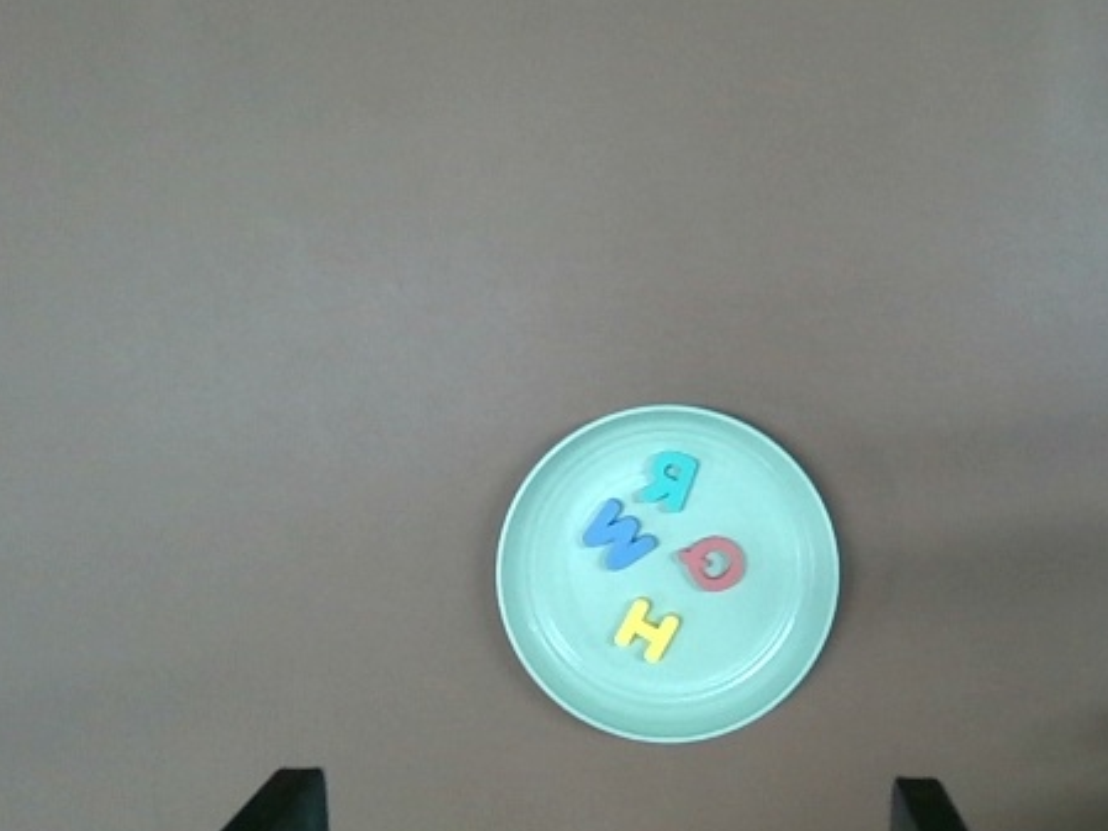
**Before I do anything, I need to know how wide the green plate is.
1: 46 cm 2: 20 cm 3: 13 cm 4: 30 cm**
2

